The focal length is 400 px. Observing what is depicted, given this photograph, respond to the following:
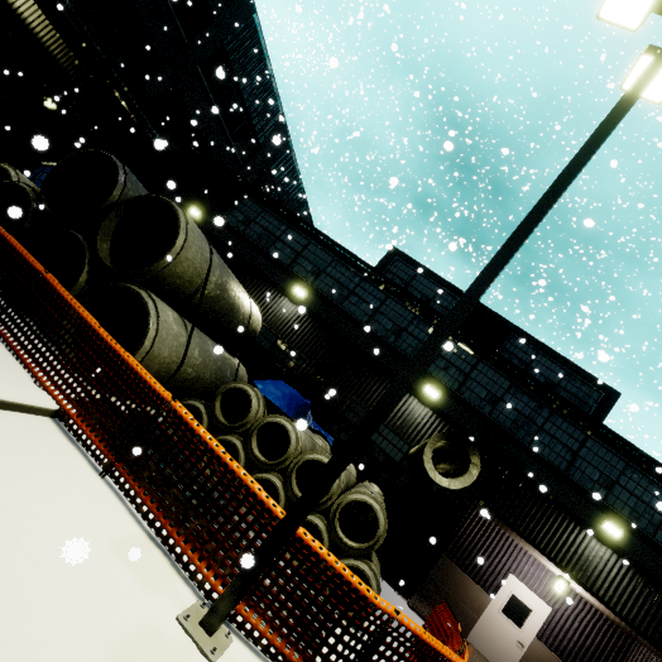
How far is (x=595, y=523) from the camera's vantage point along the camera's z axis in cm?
1192

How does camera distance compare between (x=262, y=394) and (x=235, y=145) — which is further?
(x=235, y=145)

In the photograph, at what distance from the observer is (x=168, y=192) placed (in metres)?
17.6

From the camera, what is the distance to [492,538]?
1383cm

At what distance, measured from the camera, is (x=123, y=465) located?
4982mm

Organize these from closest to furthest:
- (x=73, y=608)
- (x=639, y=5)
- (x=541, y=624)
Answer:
(x=73, y=608)
(x=639, y=5)
(x=541, y=624)

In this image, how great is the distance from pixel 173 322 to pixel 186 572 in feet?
16.1

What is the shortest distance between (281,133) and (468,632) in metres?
27.3

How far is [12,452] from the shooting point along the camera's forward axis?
4.05 metres

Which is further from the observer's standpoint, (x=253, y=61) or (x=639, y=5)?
(x=253, y=61)

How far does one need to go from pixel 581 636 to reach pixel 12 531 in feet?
52.6

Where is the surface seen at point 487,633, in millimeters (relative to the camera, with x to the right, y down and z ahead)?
(4931, 9545, 13052)

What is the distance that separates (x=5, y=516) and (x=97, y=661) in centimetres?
140

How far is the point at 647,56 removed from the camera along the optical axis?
20.7ft

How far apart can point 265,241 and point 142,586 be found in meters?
13.9

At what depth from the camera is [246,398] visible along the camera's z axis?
9.59 metres

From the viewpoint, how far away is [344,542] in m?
7.26

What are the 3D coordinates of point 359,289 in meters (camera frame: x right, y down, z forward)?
(1.07, -1.58, 15.24)

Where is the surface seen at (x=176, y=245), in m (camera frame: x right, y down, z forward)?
(-3.08, -1.72, 7.97)

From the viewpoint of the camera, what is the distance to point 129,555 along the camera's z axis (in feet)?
13.1

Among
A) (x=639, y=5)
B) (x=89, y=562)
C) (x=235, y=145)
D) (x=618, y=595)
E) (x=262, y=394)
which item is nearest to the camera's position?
(x=89, y=562)

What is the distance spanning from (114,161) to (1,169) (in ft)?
14.7

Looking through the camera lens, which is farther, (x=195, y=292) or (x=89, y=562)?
(x=195, y=292)
